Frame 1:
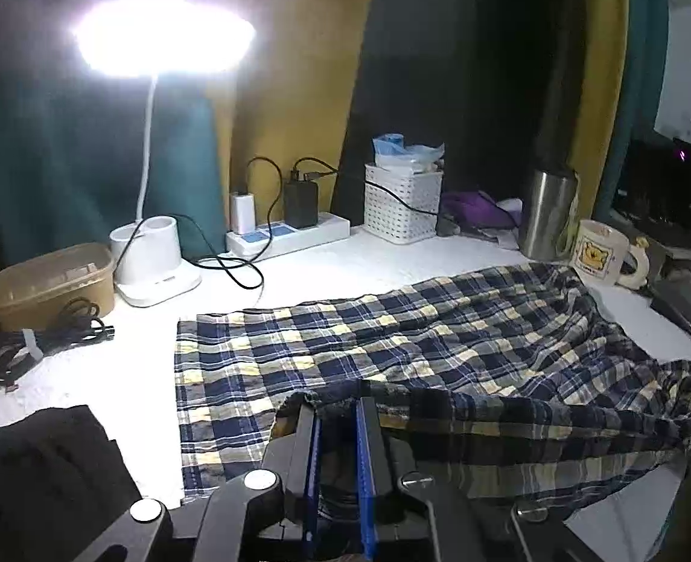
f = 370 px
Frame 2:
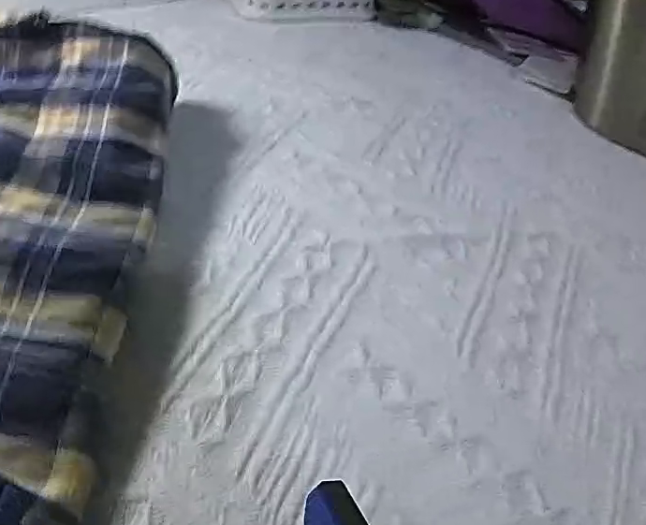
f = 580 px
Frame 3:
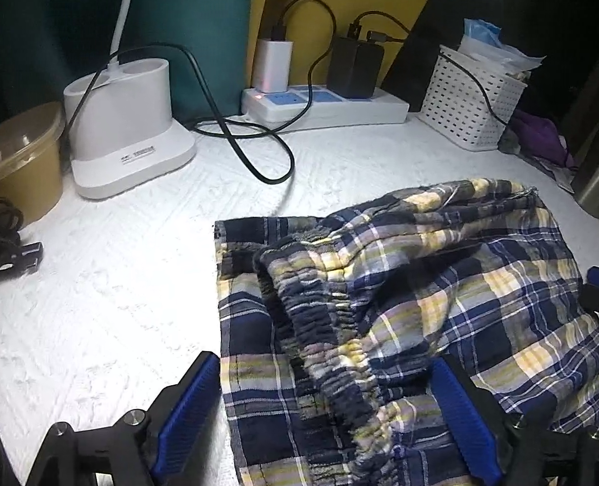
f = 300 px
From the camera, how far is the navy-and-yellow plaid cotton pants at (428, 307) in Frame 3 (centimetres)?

Approx. 10.5 centimetres

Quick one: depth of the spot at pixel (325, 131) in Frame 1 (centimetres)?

Approx. 52.8 centimetres

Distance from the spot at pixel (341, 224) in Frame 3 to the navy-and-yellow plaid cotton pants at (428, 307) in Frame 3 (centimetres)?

Approx. 4.6 centimetres

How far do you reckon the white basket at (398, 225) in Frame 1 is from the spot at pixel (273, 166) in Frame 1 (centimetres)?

Approx. 21.0 centimetres

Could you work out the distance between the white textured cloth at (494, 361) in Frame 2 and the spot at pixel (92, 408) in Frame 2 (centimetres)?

Approx. 12.1 centimetres

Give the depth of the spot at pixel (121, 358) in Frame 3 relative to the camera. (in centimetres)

Approx. 11.1 centimetres

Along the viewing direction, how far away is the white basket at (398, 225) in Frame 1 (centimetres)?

Approx. 57.1 centimetres

